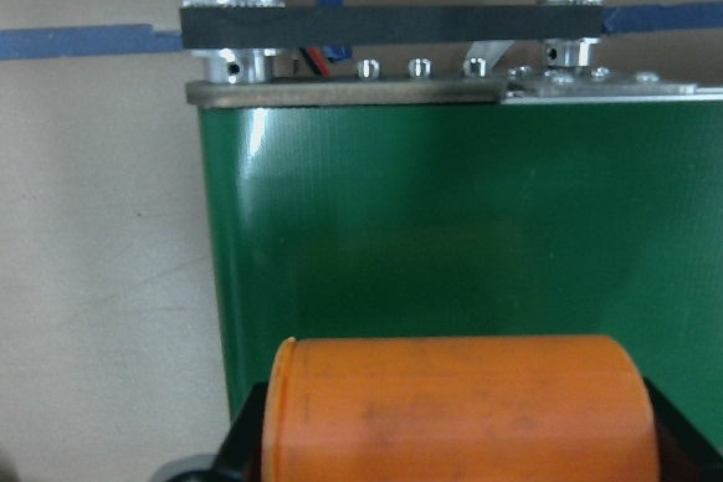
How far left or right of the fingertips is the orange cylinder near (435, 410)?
left 5 millimeters
